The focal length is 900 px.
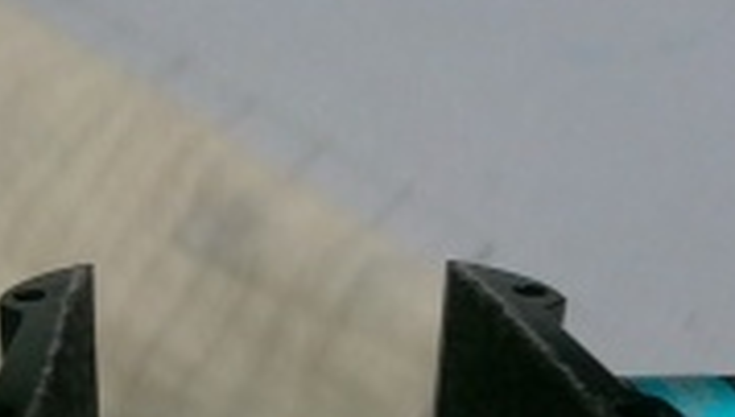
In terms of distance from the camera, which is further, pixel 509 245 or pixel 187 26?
pixel 187 26

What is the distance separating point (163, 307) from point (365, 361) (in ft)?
0.09

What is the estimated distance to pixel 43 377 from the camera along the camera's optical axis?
0.232 feet

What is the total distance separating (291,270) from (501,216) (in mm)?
70

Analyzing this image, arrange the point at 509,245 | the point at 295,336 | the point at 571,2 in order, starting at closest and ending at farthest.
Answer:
the point at 295,336 → the point at 509,245 → the point at 571,2

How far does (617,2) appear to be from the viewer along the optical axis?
23.7 cm

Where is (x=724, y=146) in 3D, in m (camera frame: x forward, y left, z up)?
(0.206, -0.071, 0.012)

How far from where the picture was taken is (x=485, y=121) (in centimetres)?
20.1

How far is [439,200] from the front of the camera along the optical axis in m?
0.18

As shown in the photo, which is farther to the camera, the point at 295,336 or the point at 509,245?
the point at 509,245

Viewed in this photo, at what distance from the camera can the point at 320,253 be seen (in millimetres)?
124

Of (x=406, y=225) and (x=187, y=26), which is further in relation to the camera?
(x=187, y=26)

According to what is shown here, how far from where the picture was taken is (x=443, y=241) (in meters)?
0.17

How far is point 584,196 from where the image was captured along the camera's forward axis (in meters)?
0.19

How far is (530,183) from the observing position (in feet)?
0.62

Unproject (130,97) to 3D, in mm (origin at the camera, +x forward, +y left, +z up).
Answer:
(158, 42, 20)

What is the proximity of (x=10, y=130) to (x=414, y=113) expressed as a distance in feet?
0.29

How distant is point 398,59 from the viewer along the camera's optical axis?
0.693 feet

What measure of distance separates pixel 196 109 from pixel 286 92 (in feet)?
0.07

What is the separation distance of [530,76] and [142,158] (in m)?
0.10

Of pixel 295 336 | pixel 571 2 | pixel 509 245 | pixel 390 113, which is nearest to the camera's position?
pixel 295 336

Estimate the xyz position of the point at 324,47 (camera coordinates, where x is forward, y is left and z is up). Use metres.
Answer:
(0.211, 0.011, 0.036)

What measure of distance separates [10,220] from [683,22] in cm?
17.0
